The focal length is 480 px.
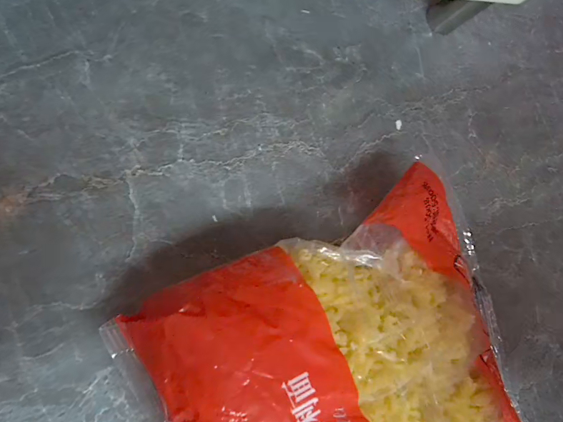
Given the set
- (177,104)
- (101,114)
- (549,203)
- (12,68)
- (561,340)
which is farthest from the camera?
(549,203)

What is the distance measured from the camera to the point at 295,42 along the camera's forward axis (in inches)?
13.13

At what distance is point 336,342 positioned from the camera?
227 mm

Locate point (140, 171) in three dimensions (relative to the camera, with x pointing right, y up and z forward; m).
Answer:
(-0.074, 0.019, 0.242)

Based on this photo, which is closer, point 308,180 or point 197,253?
point 197,253

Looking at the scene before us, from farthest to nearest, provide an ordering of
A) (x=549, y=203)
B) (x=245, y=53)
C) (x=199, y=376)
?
(x=549, y=203), (x=245, y=53), (x=199, y=376)

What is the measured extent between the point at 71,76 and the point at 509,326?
0.339 m

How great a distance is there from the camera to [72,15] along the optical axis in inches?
9.52

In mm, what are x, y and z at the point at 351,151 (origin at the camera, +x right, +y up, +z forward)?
(42, 35, 340)

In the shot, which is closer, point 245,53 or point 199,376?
point 199,376

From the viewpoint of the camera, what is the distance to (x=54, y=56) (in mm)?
230

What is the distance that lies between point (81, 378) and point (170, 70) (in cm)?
16.2

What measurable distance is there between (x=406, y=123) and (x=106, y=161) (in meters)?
0.228

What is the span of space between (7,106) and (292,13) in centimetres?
19.8

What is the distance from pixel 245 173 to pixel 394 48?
6.85 inches

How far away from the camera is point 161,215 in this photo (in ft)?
0.798

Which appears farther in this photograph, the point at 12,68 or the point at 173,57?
the point at 173,57

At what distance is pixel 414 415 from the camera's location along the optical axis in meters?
0.250

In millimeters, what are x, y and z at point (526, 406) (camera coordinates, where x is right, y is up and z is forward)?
(167, -131, 378)

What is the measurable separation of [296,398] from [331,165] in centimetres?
15.9

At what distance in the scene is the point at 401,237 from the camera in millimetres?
281

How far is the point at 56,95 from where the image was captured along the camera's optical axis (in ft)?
0.739

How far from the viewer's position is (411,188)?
300 mm
